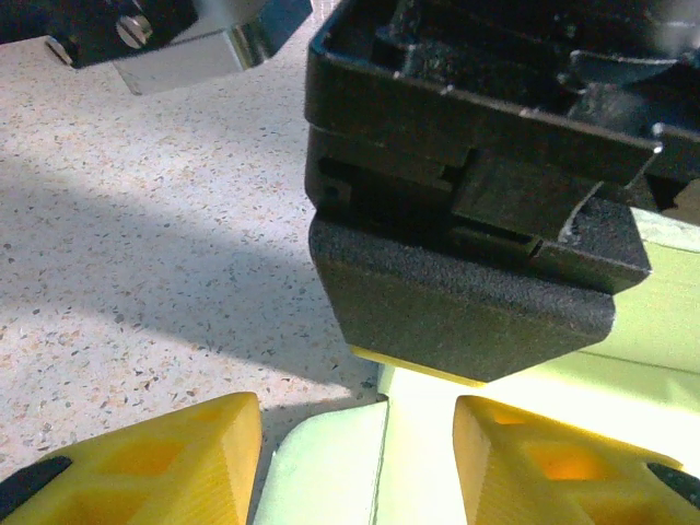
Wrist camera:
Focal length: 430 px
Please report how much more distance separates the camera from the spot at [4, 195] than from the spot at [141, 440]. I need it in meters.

Approx. 0.177 metres

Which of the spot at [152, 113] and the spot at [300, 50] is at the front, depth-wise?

The spot at [152, 113]

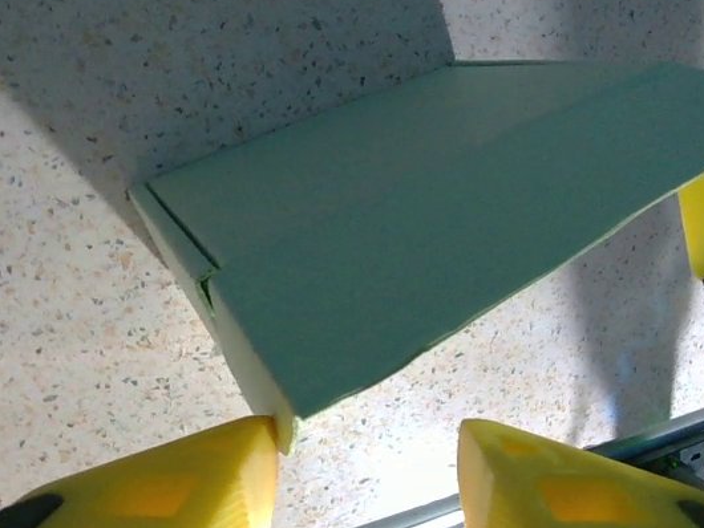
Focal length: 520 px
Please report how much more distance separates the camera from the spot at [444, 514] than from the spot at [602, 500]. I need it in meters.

Approx. 0.255 metres

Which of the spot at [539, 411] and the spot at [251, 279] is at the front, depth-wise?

The spot at [251, 279]

